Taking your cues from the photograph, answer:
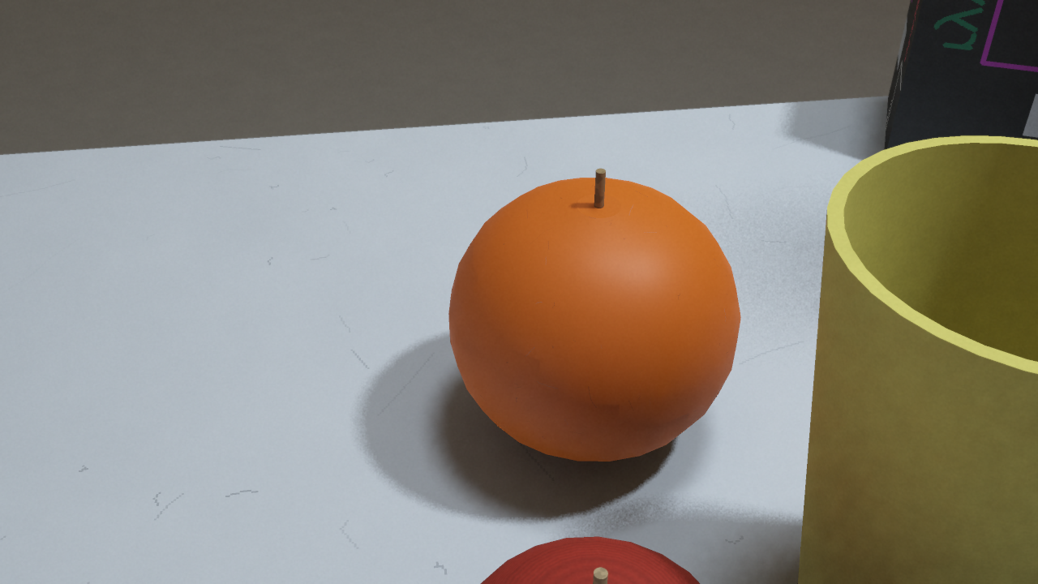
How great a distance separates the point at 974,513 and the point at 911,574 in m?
0.03

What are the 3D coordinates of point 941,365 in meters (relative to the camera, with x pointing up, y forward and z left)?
(-0.012, 0.170, -0.068)

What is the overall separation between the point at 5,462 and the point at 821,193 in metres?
0.30

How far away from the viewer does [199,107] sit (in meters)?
2.12

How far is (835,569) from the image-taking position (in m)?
0.22

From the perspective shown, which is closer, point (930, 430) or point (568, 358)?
point (930, 430)

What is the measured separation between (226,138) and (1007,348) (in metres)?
1.93

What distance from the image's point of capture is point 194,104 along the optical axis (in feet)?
7.00

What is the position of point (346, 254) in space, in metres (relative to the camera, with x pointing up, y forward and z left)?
(0.013, 0.377, 0.061)

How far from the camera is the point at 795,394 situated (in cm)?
31.8

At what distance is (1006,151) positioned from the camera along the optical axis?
0.22 metres

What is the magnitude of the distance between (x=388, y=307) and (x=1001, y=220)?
7.68 inches

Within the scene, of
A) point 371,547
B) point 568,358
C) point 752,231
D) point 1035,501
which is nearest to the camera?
point 1035,501

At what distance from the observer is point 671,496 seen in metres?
0.29

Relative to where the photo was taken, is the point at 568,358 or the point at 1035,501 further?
the point at 568,358

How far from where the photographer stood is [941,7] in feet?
1.25

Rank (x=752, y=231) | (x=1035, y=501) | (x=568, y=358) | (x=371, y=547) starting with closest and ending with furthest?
(x=1035, y=501) < (x=568, y=358) < (x=371, y=547) < (x=752, y=231)

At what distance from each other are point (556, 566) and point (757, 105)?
315 millimetres

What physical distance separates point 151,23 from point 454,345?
2.42 meters

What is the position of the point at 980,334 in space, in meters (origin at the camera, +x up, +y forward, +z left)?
(-0.010, 0.239, -0.104)

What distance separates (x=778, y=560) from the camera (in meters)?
0.27

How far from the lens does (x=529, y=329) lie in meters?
0.26
